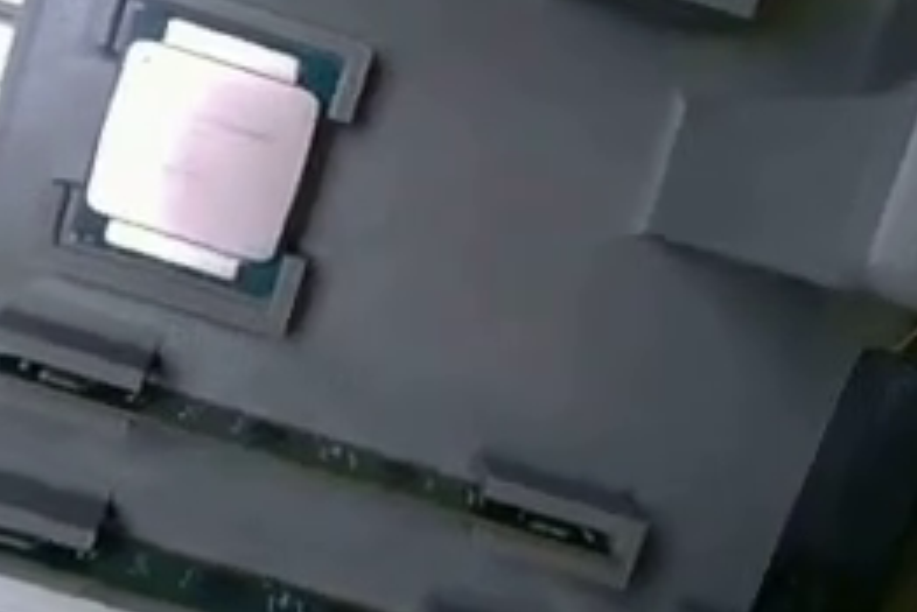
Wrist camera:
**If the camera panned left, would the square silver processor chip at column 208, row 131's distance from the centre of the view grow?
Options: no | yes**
no

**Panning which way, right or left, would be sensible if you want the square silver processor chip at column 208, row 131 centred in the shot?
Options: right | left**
left

